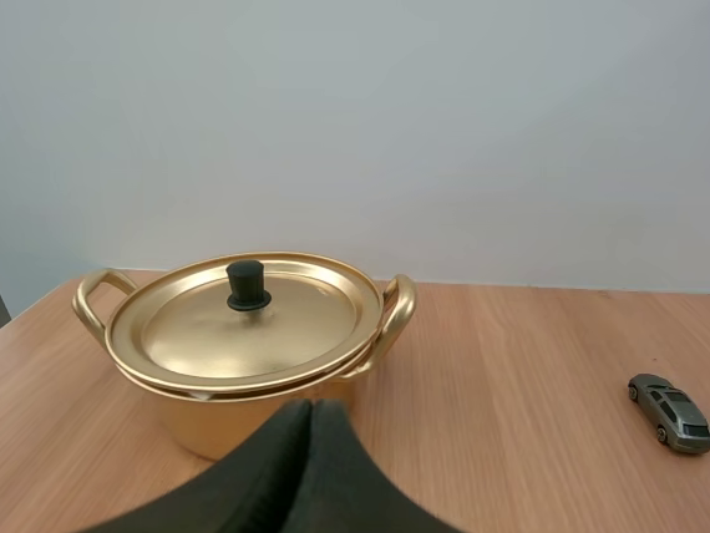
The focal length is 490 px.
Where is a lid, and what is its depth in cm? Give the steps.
Pixel: (252, 323)
Opposite edges: (105, 337), (382, 309)
Size in the image = sqrt((382 - 105)^2 + (337 - 309)^2) = 278 px
Physical size: about 16.1 cm
Depth = focal length * physical size / size in the image = 490 * 16.1 / 278 = 28.4 cm
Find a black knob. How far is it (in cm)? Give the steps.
Pixel: (249, 295)
Opposite edges: (249, 260), (249, 310)
Size in the image = 310 - 260 = 50 px
Physical size: about 3.0 cm
Depth = focal length * physical size / size in the image = 490 * 3.0 / 50 = 29.4 cm
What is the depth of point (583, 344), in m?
0.405
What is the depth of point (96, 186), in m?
0.475
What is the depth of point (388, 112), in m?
0.421
